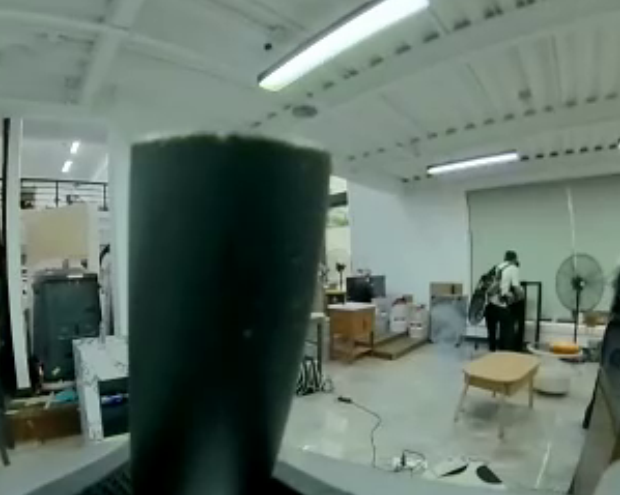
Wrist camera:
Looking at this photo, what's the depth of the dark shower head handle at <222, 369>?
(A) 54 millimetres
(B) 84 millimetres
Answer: A
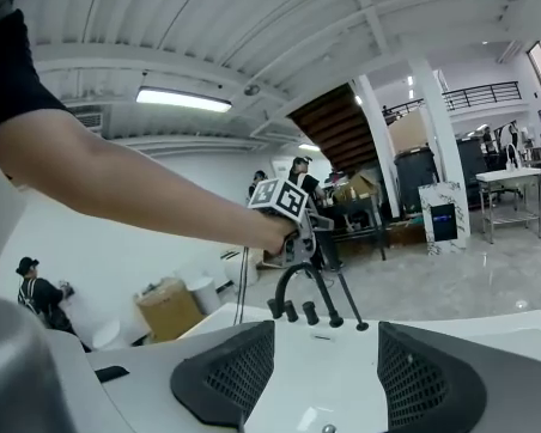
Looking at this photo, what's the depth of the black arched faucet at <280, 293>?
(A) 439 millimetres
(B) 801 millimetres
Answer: A
